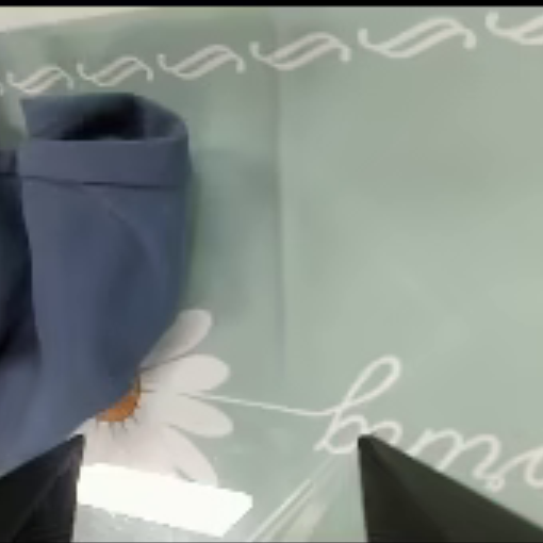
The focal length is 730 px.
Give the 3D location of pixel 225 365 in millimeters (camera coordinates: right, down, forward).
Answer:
(-17, 35, 271)

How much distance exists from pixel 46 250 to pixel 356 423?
121mm

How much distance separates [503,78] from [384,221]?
0.169 ft

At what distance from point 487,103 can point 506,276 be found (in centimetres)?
4.9

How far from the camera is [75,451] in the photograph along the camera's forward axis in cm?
17.7

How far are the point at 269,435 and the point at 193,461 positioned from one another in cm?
4.0

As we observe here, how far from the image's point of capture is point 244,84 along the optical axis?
241 millimetres

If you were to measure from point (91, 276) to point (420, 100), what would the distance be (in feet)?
0.39

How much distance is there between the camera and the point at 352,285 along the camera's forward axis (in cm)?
24.0

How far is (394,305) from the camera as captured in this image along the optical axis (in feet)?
0.77

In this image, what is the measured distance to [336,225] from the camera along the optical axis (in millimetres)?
238

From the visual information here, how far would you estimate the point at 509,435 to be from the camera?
0.23 metres

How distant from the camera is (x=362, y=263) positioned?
0.777ft

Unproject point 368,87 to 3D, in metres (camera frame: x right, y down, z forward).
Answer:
(0.029, -0.054, 0.224)

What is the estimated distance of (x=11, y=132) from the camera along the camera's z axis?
29.2 centimetres

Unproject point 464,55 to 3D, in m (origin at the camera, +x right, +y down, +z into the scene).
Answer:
(0.053, -0.059, 0.210)

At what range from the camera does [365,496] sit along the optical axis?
0.19m

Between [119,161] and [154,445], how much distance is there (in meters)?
0.12
